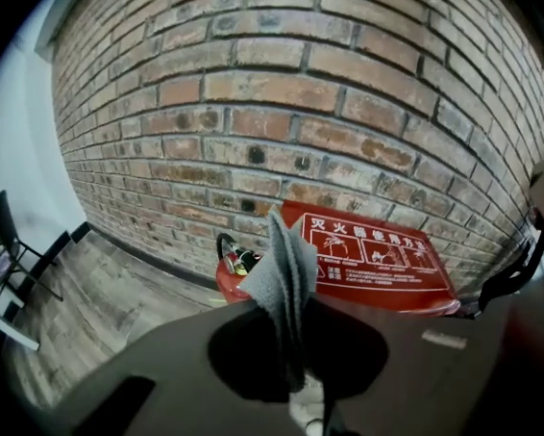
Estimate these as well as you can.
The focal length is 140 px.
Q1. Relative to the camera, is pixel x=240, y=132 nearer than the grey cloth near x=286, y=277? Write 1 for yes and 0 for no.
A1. 0

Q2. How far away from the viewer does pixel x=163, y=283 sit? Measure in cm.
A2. 62.2cm.

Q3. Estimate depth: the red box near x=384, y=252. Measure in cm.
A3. 19.5cm.

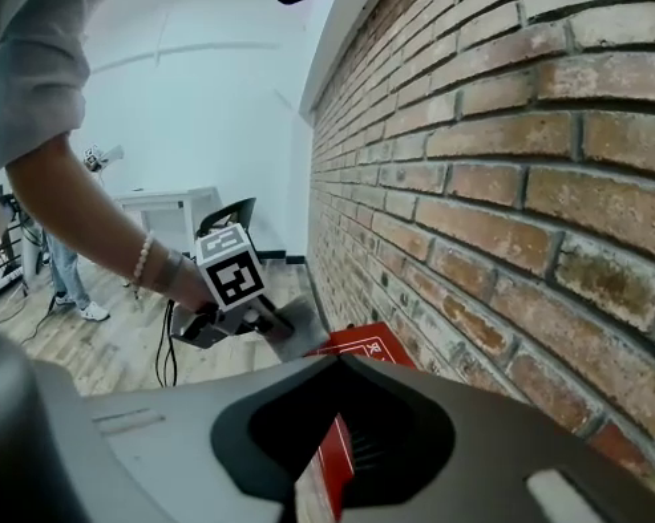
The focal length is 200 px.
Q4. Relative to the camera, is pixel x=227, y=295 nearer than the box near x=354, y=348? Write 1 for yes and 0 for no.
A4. 1

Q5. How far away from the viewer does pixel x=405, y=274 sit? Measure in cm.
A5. 38.4cm.

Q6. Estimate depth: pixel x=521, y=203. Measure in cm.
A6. 15.6cm.

